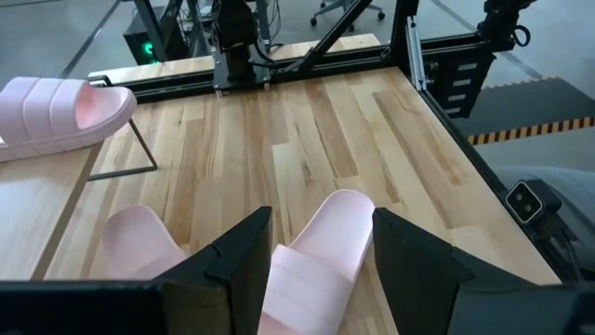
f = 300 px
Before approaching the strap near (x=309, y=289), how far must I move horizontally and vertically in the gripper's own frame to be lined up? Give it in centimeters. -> Move 0.1 cm left and 16.8 cm down.
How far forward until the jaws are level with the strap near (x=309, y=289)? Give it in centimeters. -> It's 15.5 cm.
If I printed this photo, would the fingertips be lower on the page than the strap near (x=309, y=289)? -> No.
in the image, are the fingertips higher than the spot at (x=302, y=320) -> Yes.
